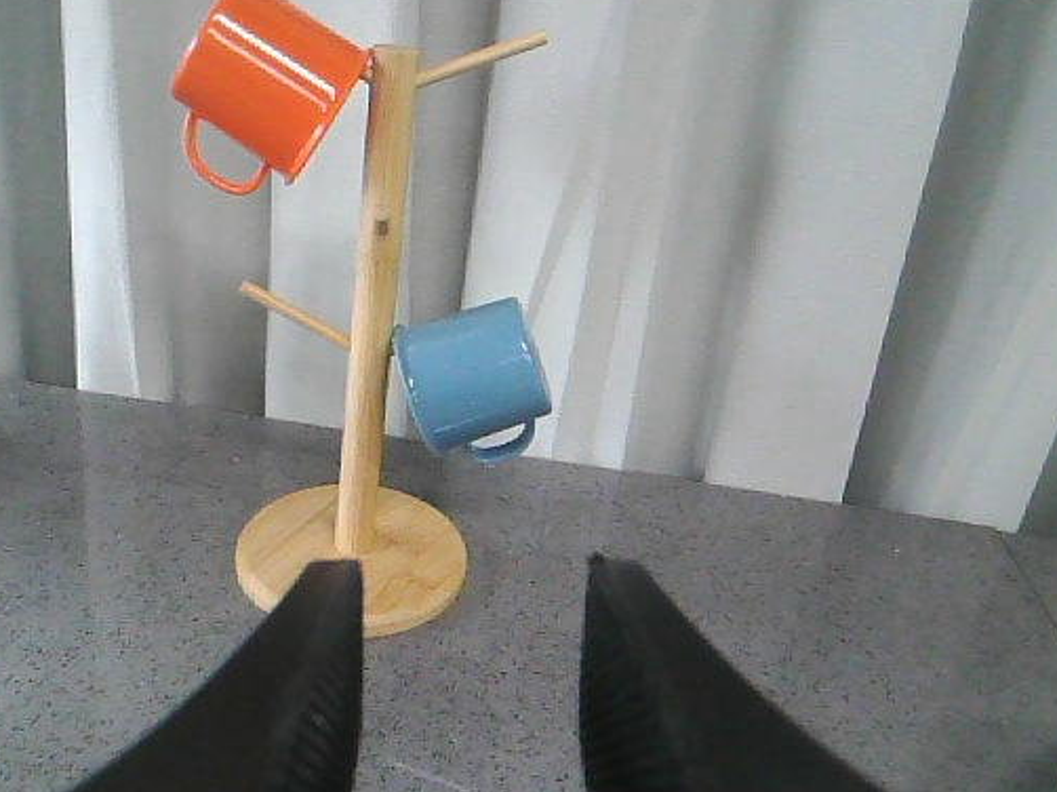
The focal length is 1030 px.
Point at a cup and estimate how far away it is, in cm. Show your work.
Location: (264, 72)
Edge pixels: (186, 52), (321, 137)
Size in pixels = sqrt((321 - 186)**2 + (137 - 52)**2) = 160 px
Actual size ~ 6.9 cm
Depth = focal length * actual size / size in pixels = 1030 * 6.9 / 160 = 44.4 cm
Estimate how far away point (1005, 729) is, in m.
0.545
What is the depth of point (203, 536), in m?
0.612
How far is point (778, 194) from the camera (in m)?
0.638
